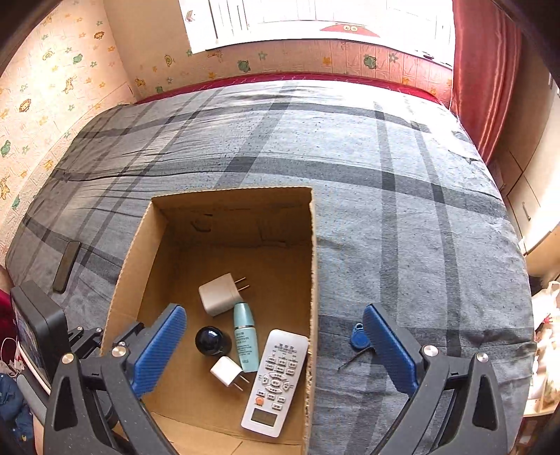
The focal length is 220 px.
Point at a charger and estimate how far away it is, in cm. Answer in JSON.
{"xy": [220, 294], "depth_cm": 26.1}
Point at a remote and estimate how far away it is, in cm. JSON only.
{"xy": [284, 352], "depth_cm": 21.8}
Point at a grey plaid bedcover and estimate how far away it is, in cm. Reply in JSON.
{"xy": [415, 232], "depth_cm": 30.1}
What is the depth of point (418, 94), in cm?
68.7
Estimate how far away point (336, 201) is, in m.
0.354
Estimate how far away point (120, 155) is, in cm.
59.6
